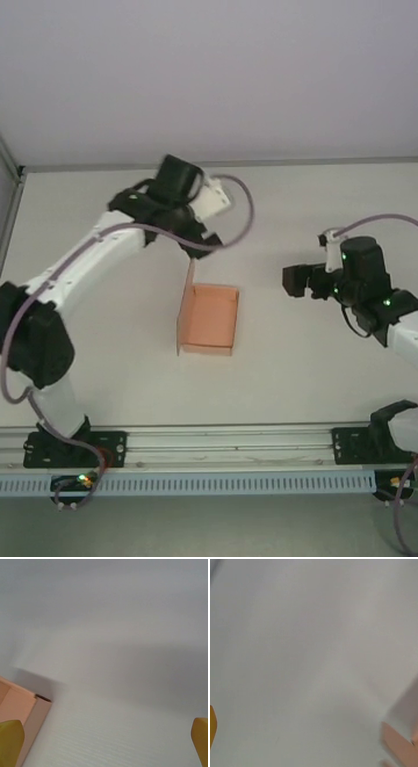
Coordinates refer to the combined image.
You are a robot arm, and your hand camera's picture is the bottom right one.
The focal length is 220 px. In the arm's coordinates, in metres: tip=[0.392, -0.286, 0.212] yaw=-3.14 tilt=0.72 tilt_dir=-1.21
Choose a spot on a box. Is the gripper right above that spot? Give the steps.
Box: pixel (404, 748)
Going straight down, the gripper lands at: (364, 692)
Gap right in the picture ~ 0.043 m
Gap up in the picture ~ -0.062 m
Picture right, in the arm's axes = (cos(yaw), sin(yaw)) = (cos(-3.14), sin(-3.14)) = (-1.000, -0.002)
Picture up, in the arm's axes = (-sin(yaw), cos(yaw)) = (0.002, -1.000)
Move = gap right * picture right + gap up * picture up = 0.043 * (-1.000, -0.002) + (-0.062) * (0.002, -1.000) = (-0.043, 0.062) m
New position = tip + move = (0.392, -0.286) + (-0.043, 0.062) = (0.349, -0.224) m
Length of the move = sqrt((-0.043)**2 + 0.062**2) = 0.075 m
Lined up (within 0.02 m)? 0.075 >= 0.02, so no
